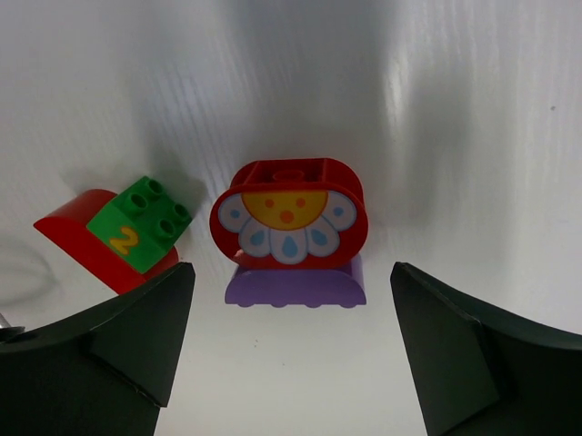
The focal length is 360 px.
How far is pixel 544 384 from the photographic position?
0.059 meters

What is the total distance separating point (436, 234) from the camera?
0.556ft

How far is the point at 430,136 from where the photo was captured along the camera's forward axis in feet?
0.490

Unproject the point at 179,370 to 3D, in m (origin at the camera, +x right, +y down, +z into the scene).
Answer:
(-0.077, 0.096, 0.232)

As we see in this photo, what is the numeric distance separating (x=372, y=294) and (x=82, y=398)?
5.64 inches

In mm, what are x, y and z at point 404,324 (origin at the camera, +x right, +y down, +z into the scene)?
(40, 39, 135)

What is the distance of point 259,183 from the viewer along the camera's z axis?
0.134 metres

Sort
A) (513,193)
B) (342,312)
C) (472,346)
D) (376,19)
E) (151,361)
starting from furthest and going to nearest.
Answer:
1. (342,312)
2. (513,193)
3. (376,19)
4. (151,361)
5. (472,346)

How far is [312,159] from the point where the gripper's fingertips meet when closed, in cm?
5.1

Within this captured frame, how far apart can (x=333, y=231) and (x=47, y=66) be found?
140 mm

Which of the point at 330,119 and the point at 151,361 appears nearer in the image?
the point at 151,361

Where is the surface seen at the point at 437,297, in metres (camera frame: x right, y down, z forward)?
(0.041, 0.022, 0.104)

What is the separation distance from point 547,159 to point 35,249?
260mm

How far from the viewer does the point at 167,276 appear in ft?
0.417

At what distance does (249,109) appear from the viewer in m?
0.152

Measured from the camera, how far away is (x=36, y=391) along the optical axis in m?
0.060

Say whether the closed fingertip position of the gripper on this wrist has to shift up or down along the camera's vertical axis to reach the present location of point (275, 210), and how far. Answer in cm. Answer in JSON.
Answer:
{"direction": "up", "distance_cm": 2.6}

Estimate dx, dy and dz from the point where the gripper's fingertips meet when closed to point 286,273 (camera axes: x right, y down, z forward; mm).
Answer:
(-2, 0, 2)

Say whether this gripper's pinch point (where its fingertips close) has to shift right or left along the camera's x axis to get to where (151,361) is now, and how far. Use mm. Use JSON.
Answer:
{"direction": "left", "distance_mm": 41}

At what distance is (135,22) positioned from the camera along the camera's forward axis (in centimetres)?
14.0

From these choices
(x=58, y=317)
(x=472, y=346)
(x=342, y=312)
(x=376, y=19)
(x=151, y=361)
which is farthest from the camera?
(x=58, y=317)

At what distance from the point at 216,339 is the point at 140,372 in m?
0.119

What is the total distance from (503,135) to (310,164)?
8.0cm

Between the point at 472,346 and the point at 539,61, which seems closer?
the point at 472,346

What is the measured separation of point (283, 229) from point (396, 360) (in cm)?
12.1

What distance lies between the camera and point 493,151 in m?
0.149
